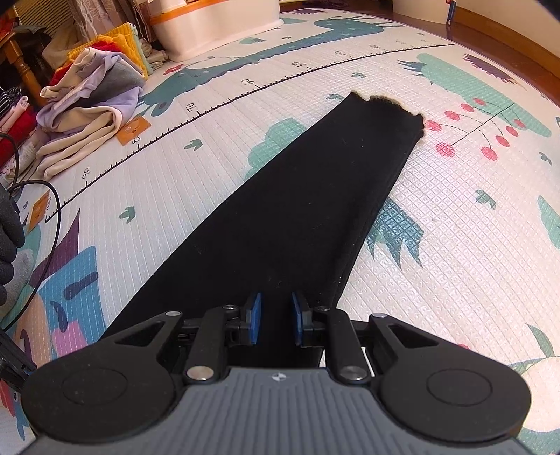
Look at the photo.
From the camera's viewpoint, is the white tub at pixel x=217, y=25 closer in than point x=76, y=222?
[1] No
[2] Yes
[1]
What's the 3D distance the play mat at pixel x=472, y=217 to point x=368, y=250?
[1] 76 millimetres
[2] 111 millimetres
[2]
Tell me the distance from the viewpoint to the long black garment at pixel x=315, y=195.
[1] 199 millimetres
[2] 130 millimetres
[1]
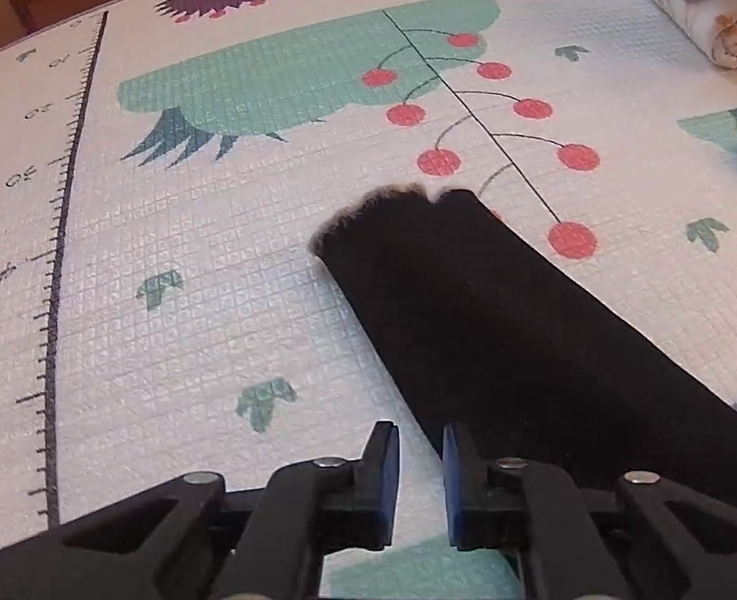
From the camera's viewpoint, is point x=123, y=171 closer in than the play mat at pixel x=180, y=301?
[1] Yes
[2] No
[2]
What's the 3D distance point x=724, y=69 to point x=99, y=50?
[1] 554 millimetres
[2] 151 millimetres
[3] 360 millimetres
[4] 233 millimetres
[1]
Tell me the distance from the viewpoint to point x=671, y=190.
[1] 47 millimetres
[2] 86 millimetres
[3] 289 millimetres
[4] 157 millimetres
[3]
